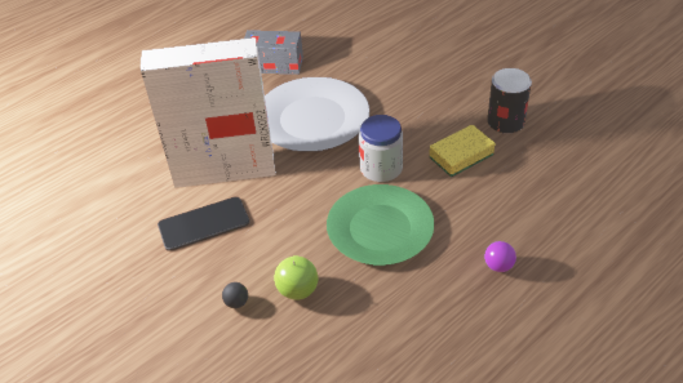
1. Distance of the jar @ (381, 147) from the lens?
1.37 metres
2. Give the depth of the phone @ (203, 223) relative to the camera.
1.38 metres
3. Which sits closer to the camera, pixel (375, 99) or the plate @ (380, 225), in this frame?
The plate @ (380, 225)
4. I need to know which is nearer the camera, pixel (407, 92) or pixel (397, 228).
Pixel (397, 228)
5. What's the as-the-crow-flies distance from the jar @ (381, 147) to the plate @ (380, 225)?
0.14 metres
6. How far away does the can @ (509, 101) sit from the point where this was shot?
1.45 metres
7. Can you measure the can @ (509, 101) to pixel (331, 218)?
0.41 metres
